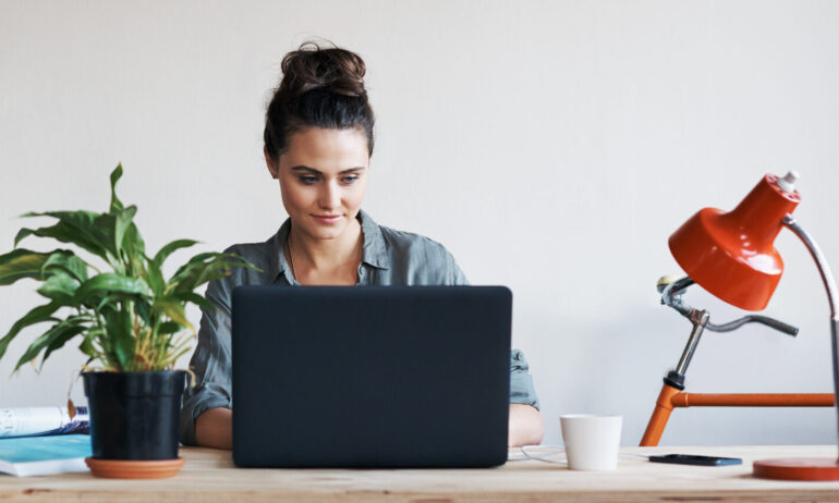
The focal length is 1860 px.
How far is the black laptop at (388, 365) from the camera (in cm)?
249.2
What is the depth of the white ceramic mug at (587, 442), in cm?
253.6
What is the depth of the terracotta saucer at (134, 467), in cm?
242.3
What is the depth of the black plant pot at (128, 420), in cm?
242.7
